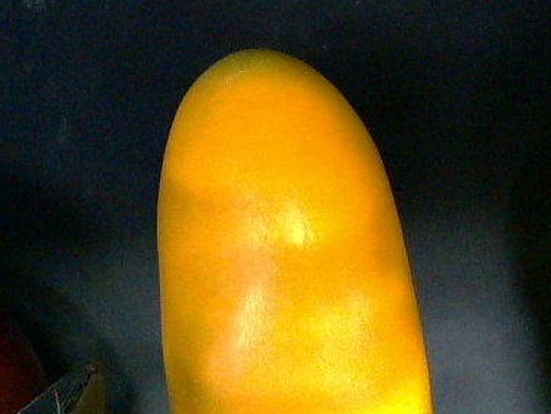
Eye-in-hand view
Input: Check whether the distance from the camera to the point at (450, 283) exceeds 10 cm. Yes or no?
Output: yes
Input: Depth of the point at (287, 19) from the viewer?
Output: The photo places the point at (287, 19) at a depth of 16.2 cm.
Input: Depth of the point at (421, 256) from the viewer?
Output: Looking through the camera, the point at (421, 256) is about 15.4 cm away.
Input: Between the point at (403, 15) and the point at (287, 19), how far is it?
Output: distance from the point at (287, 19) to the point at (403, 15) is roughly 3.2 cm
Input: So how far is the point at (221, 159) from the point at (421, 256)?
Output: Measured point to point, the point at (221, 159) and the point at (421, 256) are 7.0 cm apart.
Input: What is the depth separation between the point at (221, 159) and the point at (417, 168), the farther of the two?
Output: Subtracting the depth of the point at (221, 159) from that of the point at (417, 168) gives 4.6 cm.
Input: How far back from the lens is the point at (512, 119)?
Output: The point at (512, 119) is at a depth of 15.8 cm.
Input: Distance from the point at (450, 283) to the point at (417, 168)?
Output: Measured point to point, the point at (417, 168) and the point at (450, 283) are 3.3 cm apart.
